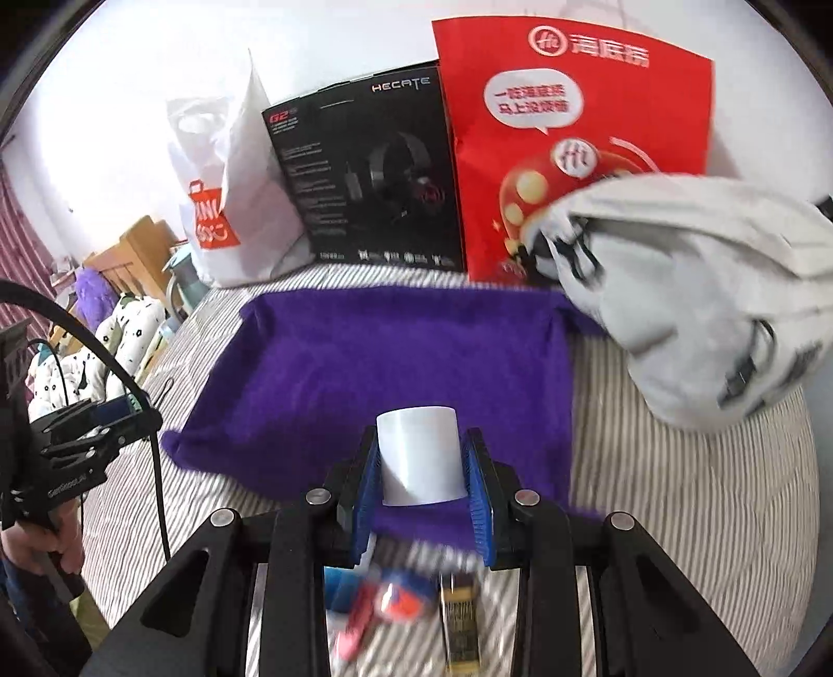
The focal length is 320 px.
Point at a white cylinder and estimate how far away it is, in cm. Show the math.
Position in the image: (419, 456)
Edge pixels: (380, 459), (461, 452)
Apparent span = sqrt((461 - 380)^2 + (459 - 452)^2) = 81 px
Physical span ≈ 2.8 cm
Distance = focal length * physical span / apparent span = 320 * 2.8 / 81 = 11.1 cm
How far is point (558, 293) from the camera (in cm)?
25.8
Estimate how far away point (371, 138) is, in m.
0.257
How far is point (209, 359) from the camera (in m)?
0.353
